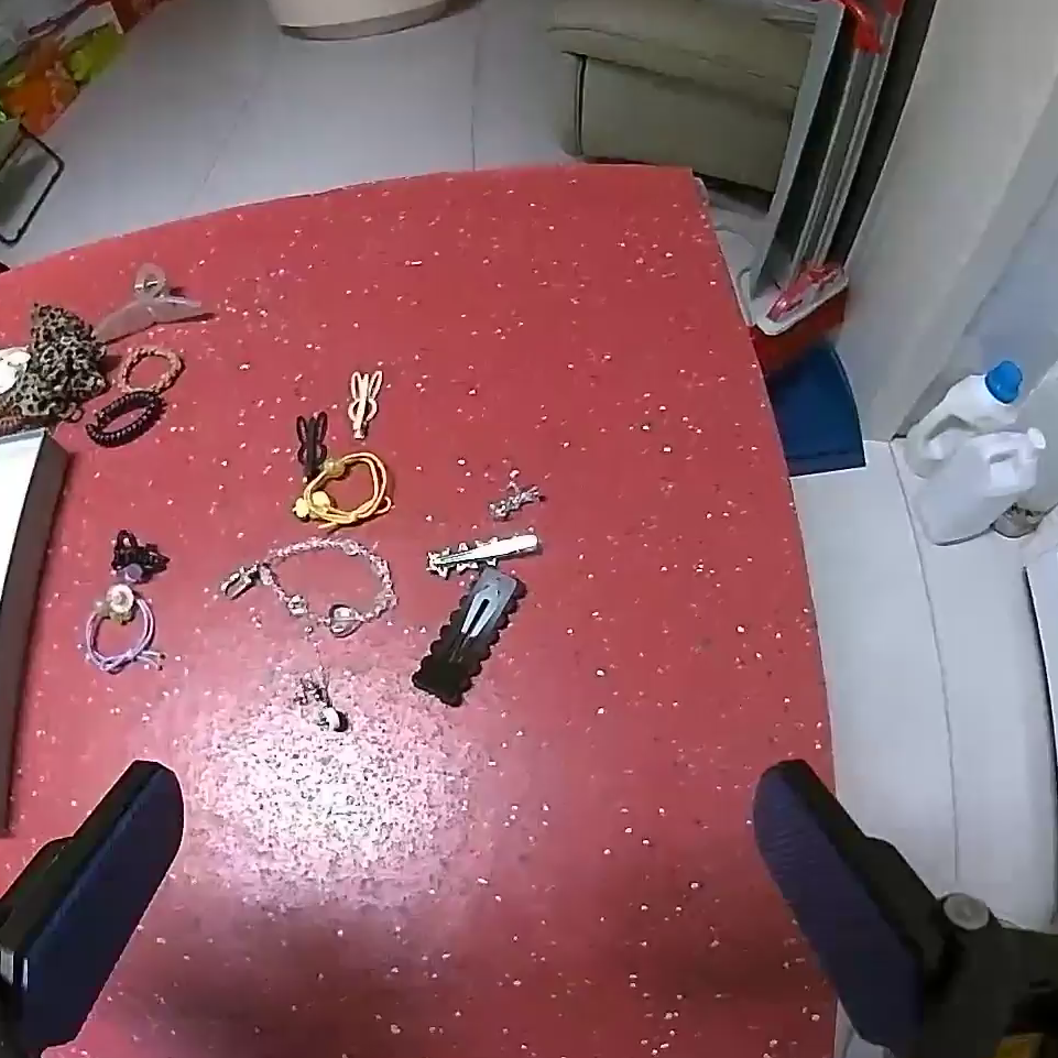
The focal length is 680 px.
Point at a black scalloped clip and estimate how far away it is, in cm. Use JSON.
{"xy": [468, 636], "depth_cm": 36.9}
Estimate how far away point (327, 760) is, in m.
0.356
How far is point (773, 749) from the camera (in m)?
0.332
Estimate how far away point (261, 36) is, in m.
1.916
